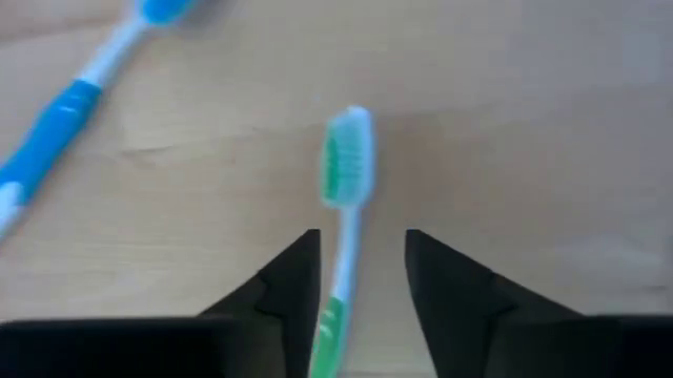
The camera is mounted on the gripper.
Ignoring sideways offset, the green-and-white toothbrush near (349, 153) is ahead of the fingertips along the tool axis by 1.5 cm.
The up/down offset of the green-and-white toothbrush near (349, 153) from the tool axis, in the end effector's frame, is 2.6 cm up.
